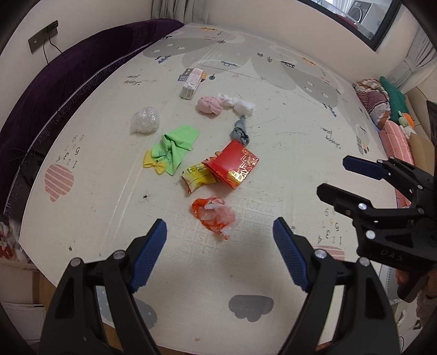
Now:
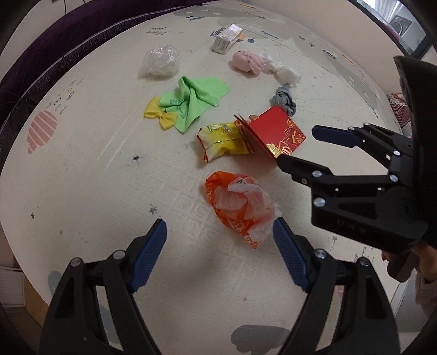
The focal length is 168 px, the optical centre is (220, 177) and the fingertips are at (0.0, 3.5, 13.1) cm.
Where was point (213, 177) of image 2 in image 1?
[195, 202]
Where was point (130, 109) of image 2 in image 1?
[131, 161]
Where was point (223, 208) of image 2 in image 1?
[205, 219]
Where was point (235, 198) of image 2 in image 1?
[210, 212]
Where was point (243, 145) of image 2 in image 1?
[212, 177]
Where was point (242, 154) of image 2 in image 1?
[212, 182]
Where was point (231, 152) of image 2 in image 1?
[205, 183]
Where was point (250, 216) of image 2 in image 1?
[220, 221]
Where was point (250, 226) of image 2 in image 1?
[222, 227]
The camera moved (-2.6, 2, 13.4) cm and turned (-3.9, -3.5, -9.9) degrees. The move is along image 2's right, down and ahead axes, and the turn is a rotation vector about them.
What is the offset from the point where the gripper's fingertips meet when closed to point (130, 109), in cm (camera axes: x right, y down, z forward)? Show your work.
In image 1: (131, 161)
Lens distortion: too large to triangulate
Depth: about 24.4 cm
Right of the camera: about -15.5 cm
Down from the camera: about -11.7 cm
Offset = (right, down, depth) - fingertips = (-15.5, -11.7, 24.4) - (0.0, 3.5, 13.1) = (-15.5, -15.2, 11.3) cm
Between the fingers? no
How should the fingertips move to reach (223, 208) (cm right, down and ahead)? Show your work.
In image 1: (205, 219)
Lens distortion: too large to triangulate
Depth: about 20.6 cm
Right of the camera = (x - centre x) * depth / focal length = (223 - 220) * 20.6 / 168 = 0.4 cm
Down from the camera = (y - centre y) * depth / focal length = (208 - 177) * 20.6 / 168 = 3.8 cm
Offset = (right, down, depth) - fingertips = (0.4, 3.8, 20.6) - (0.0, 3.5, 13.1) = (0.4, 0.3, 7.5) cm
Between the fingers? no
